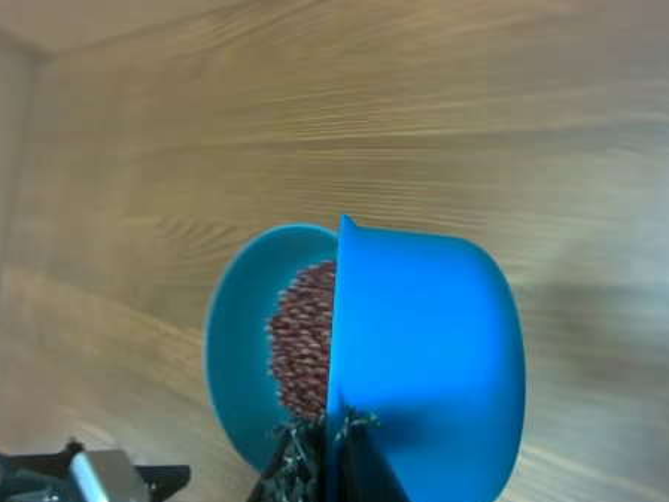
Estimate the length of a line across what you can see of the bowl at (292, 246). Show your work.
Actual span ≈ 15.6 cm
Opposite edges: (228, 437), (288, 225)
Span in pixels = √((288 - 228)² + (437 - 225)²) = 220 px
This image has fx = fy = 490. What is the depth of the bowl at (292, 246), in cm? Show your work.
Distance from the camera = focal length × actual span / span in pixels = 490 × 15.6 / 220 = 34.7 cm
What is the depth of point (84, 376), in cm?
65.5
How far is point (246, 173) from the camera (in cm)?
51.3
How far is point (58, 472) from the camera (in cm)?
23.4
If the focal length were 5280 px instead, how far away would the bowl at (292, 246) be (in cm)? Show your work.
Distance from the camera = focal length × actual span / span in pixels = 5280 × 15.6 / 220 = 374.4 cm
